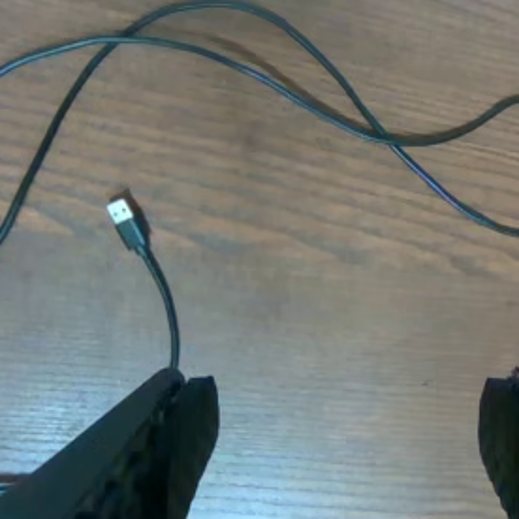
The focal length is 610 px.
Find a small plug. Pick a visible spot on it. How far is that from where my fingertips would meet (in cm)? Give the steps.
Where the fingertips would meet: at (344, 404), depth ~ 9.5 cm
Small plug: at (126, 213), depth ~ 36.2 cm
Ahead = object depth - fingertip depth = 36.2 - 9.5 = 26.7 cm
Right of the fingertips ~ -13.2 cm
Down from the fingertips ~ -1.9 cm
Distance = sqrt(ahead**2 + right**2 + down**2) = sqrt(26.7**2 + (-13.2)**2 + (-1.9)**2) = 29.8 cm
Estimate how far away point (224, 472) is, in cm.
36.4
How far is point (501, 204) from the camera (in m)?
0.439
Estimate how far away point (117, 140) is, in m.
0.372
